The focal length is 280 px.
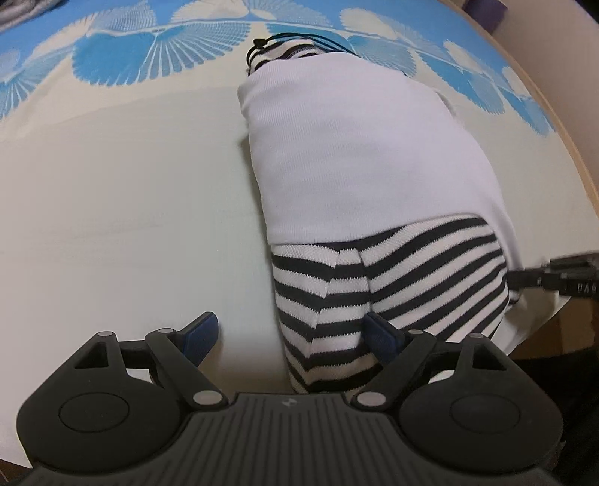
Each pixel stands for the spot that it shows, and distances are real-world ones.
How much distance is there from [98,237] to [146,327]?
85 mm

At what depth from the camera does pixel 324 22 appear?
1.245ft

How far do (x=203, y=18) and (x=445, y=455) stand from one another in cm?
53.5

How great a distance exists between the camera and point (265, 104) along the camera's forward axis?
6.60 inches

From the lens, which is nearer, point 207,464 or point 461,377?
point 207,464

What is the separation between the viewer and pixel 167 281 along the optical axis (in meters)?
0.191

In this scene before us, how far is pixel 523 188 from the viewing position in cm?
35.0

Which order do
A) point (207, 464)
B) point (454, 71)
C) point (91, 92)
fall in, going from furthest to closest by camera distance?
1. point (454, 71)
2. point (91, 92)
3. point (207, 464)

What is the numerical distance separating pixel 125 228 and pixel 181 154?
84 millimetres

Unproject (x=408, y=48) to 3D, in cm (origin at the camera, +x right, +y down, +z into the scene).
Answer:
(22.7, -39.4, 40.6)

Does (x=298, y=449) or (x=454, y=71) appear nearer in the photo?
(x=298, y=449)

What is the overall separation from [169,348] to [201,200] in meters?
0.156

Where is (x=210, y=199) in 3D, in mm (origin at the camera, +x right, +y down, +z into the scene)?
(-66, -41, 219)

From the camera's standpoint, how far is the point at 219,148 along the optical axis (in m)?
0.238

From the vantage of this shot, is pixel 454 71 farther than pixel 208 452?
Yes

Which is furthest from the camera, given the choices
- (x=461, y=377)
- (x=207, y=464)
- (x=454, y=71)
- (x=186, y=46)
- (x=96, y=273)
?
(x=454, y=71)

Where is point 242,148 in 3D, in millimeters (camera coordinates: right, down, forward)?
(-46, -93, 242)

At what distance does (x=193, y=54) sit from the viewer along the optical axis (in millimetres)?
284

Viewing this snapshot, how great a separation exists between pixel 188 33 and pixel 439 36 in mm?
638

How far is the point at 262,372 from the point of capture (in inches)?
7.33

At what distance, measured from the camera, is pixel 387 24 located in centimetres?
43.8

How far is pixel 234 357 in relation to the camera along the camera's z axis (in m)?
0.185

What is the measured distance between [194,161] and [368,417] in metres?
0.234
